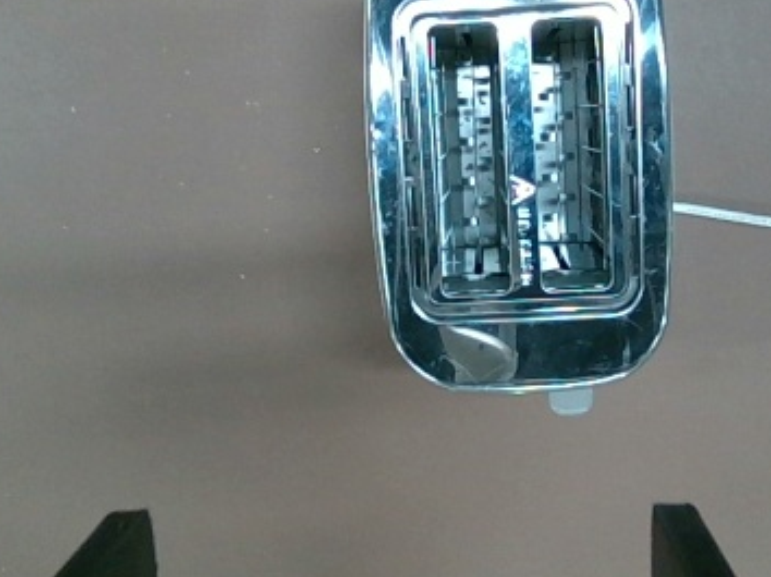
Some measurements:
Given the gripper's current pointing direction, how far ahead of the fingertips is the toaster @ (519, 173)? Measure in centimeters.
Projected onto the approach axis, the distance from the fingertips to the toaster @ (519, 173) comes to 28.1 centimeters.
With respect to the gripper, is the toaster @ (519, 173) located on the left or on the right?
The lateral correction needed for the toaster @ (519, 173) is to the right.
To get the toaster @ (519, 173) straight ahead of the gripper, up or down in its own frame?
To aim directly at the toaster @ (519, 173), the end effector must shift, in its own frame, up.
